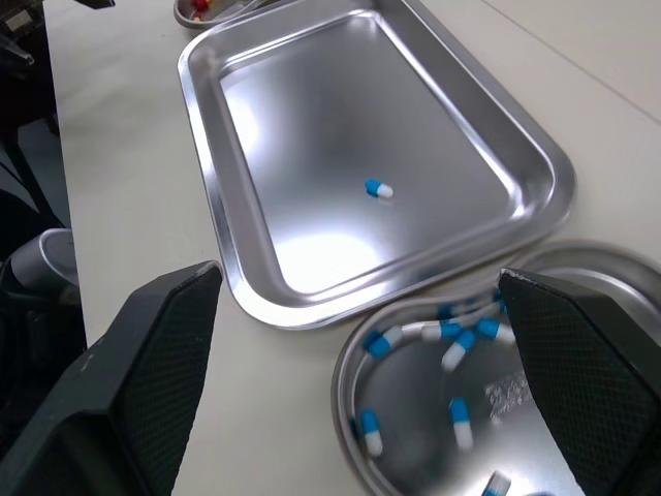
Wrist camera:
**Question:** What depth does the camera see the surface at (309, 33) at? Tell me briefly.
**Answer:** The distance between the lens and the surface at (309, 33) is 376 mm.

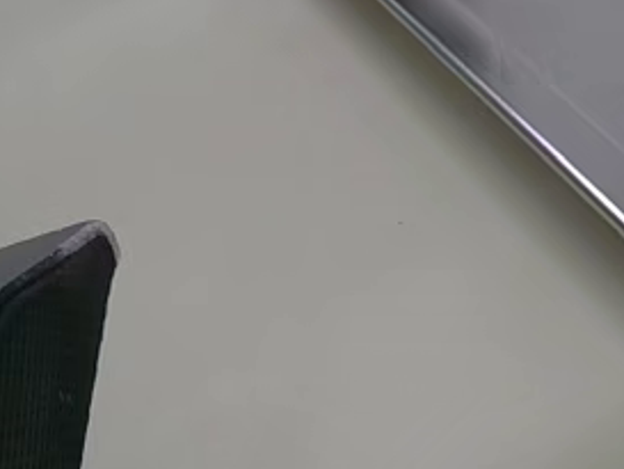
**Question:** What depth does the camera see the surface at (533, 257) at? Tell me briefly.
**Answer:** The distance between the lens and the surface at (533, 257) is 184 mm.

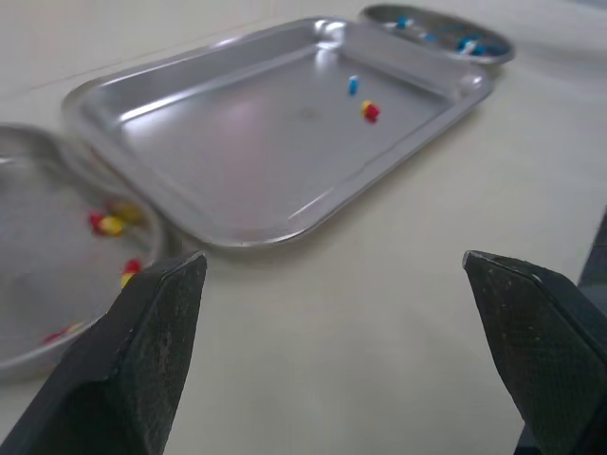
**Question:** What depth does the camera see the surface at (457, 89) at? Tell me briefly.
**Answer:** The distance between the lens and the surface at (457, 89) is 326 mm.

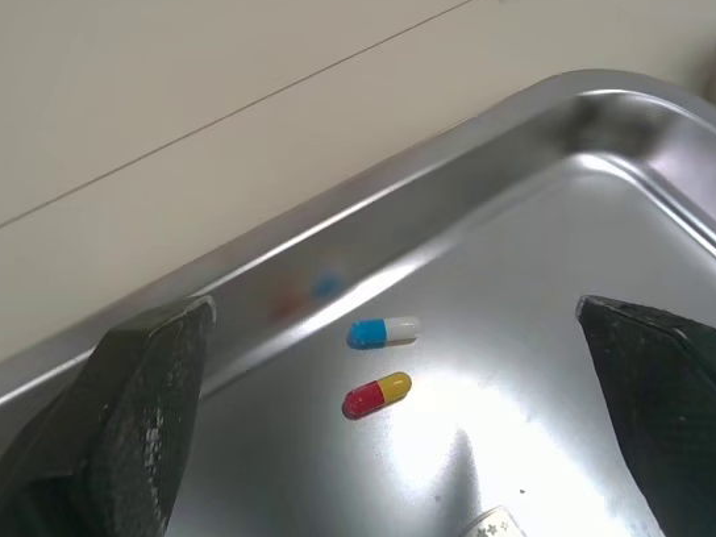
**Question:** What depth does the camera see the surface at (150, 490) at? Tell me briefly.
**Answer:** The distance between the lens and the surface at (150, 490) is 67 mm.

